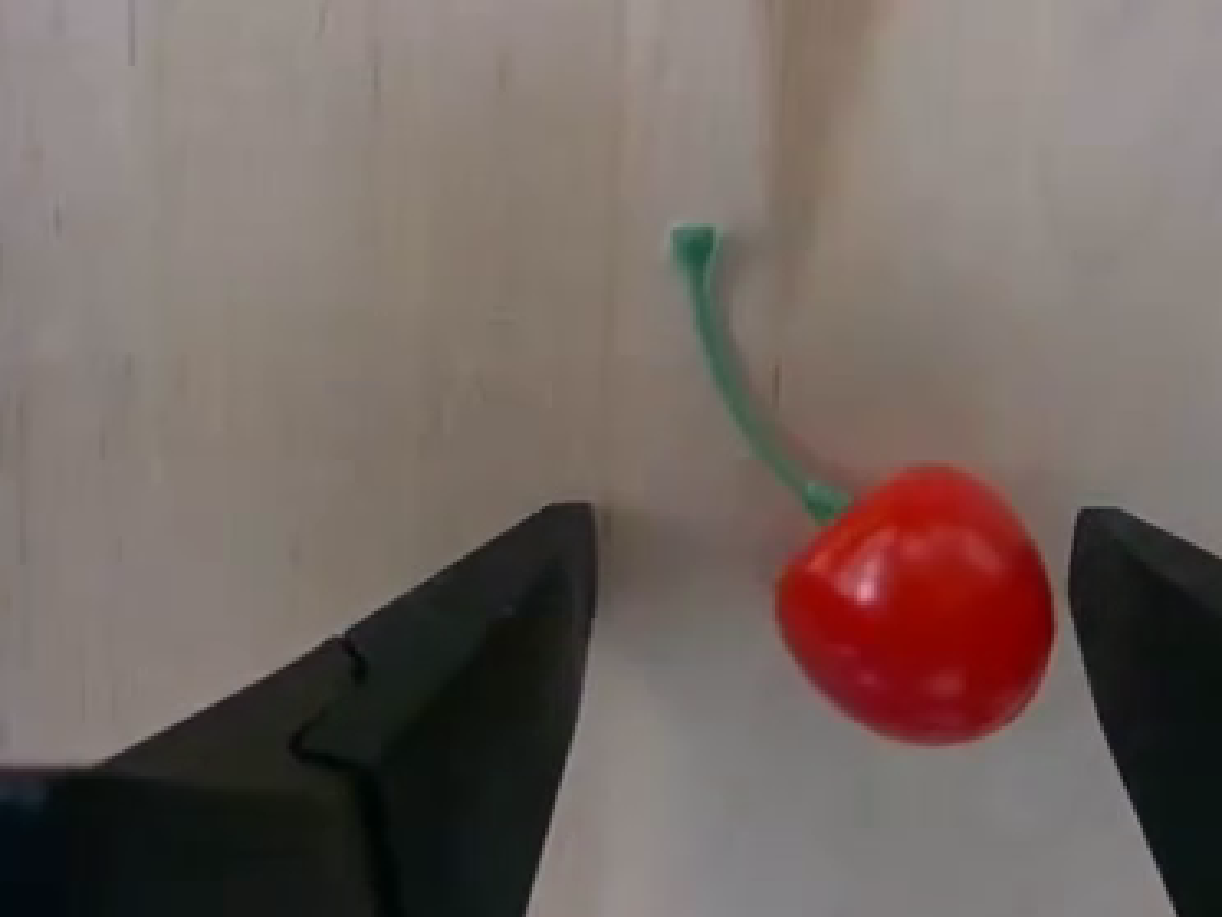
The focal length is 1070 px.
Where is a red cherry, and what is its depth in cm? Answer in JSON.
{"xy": [914, 593], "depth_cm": 9.7}
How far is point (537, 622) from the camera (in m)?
0.09
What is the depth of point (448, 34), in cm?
9.9
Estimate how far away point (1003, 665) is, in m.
0.10
